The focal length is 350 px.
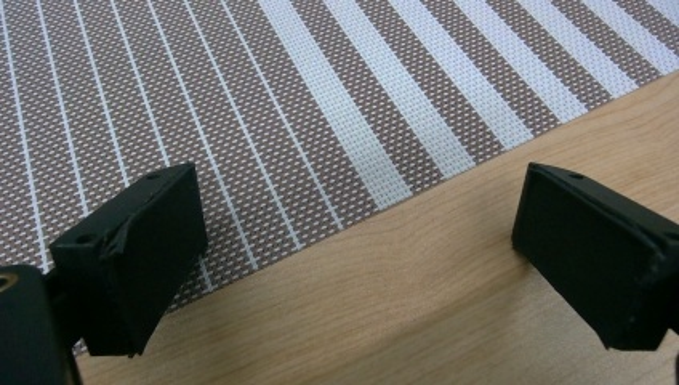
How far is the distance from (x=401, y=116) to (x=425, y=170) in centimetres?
2.0

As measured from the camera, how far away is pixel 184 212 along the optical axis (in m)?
0.08

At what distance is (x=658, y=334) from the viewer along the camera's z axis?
0.06 metres

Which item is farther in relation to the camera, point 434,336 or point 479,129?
point 479,129

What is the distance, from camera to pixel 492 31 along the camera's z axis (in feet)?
0.42

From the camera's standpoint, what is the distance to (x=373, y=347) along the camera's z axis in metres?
0.09

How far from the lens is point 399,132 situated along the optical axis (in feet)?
0.36

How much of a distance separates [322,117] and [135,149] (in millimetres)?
59

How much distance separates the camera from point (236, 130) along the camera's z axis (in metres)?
0.11

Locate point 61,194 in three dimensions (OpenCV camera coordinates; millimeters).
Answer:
(-81, 1, 101)

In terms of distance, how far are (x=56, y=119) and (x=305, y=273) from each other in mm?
96

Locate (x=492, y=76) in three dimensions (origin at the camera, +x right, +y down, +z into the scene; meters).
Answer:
(0.053, -0.040, 0.119)

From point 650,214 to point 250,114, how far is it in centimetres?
10.2

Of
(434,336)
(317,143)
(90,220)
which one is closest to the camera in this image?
(90,220)

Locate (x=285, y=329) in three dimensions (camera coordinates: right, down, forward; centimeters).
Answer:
(-1.3, 3.4, 8.6)

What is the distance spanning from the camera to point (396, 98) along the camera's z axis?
0.12 metres

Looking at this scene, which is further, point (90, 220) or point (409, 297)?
point (409, 297)

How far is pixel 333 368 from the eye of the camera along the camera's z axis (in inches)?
3.27

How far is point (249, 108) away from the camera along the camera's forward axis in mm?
113

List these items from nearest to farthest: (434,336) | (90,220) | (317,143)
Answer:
(90,220), (434,336), (317,143)

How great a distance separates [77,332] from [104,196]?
0.05 m

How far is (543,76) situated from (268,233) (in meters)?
0.11

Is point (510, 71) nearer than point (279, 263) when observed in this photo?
No
